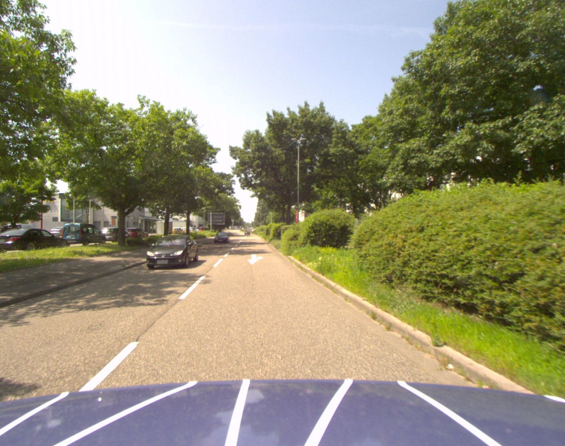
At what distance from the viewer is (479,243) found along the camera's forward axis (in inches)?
176

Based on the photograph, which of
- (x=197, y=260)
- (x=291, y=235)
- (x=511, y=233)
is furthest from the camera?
(x=291, y=235)

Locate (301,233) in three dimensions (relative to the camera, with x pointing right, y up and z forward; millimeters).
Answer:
(884, -605, 17061)

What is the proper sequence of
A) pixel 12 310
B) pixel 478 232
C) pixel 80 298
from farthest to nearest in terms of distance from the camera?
pixel 80 298 → pixel 12 310 → pixel 478 232

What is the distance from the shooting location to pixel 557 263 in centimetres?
344

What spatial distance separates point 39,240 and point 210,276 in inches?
488

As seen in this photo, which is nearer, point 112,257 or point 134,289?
point 134,289

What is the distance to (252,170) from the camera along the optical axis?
102 ft

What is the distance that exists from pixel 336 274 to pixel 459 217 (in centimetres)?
387

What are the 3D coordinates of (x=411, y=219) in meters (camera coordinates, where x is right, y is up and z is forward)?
(2.61, 0.05, 6.66)

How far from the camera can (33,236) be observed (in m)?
15.5

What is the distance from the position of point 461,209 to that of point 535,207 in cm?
142

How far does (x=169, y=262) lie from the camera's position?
11549mm

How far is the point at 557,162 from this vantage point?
18929mm

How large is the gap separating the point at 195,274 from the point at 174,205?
22191 mm

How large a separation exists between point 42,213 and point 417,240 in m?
35.3

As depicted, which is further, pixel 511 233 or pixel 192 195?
pixel 192 195

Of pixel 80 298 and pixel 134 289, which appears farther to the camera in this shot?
pixel 134 289

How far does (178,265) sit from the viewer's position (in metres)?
11.6

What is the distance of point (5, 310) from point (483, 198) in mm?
9900

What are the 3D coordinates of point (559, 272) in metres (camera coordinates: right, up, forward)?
(2.70, -0.50, 3.36)

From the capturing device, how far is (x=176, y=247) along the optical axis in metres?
12.4

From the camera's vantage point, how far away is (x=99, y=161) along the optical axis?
17.9 metres
